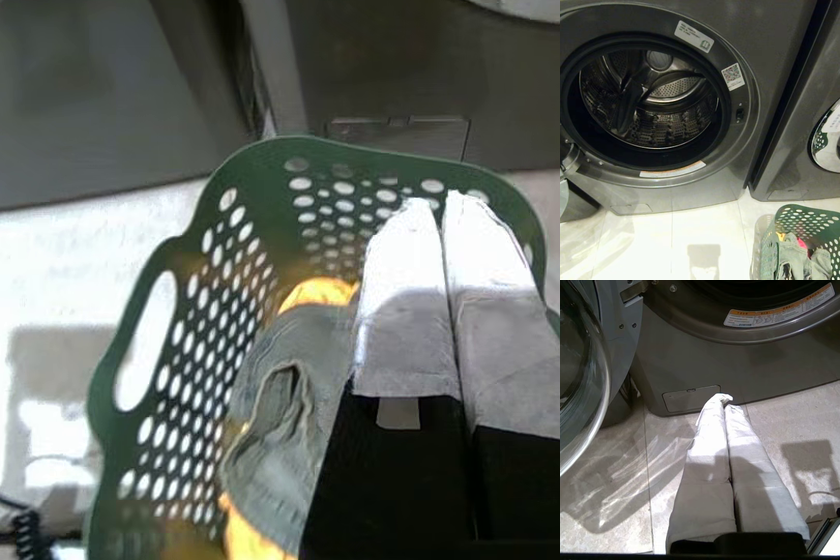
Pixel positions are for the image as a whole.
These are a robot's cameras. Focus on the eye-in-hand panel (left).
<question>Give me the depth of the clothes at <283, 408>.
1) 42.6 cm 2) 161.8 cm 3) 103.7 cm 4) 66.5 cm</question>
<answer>4</answer>
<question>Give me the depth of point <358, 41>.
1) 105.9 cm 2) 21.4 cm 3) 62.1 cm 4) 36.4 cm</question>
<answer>3</answer>
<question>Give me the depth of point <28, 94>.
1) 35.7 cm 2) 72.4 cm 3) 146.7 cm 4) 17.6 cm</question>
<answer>2</answer>
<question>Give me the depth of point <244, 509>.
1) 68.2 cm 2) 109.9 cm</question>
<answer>1</answer>
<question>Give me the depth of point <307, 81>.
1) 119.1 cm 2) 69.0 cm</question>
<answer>2</answer>
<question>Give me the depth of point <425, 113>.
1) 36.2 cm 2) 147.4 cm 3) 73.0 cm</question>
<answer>3</answer>
